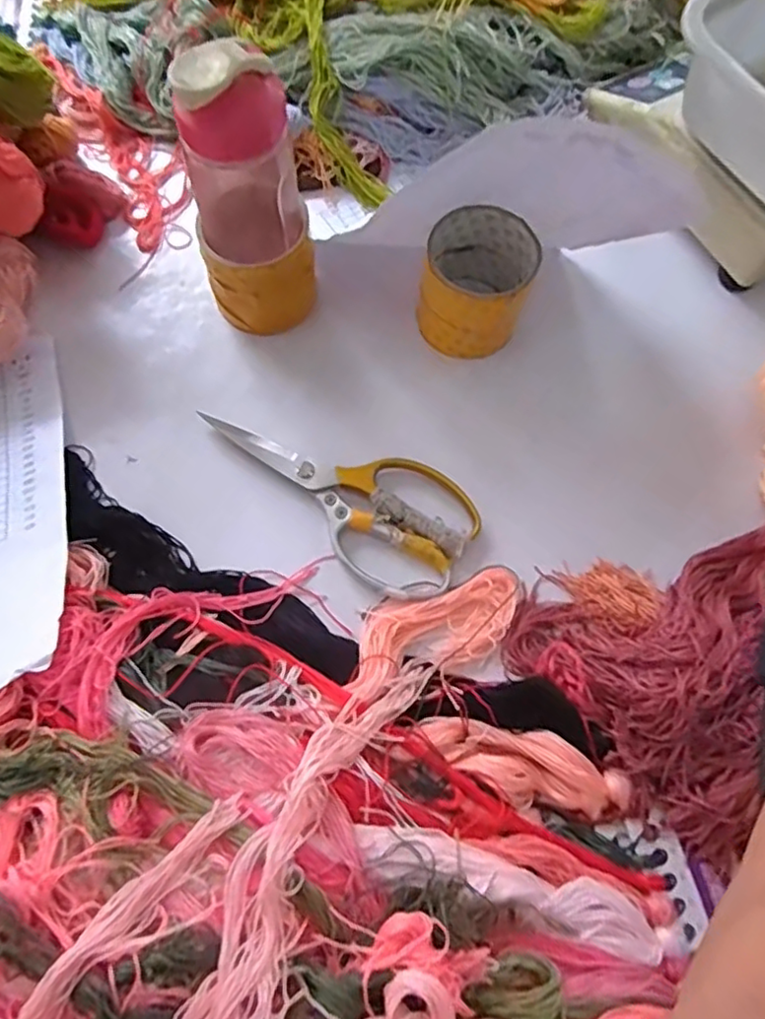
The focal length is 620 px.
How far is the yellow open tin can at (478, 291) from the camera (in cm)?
47.7
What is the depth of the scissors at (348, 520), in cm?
45.4
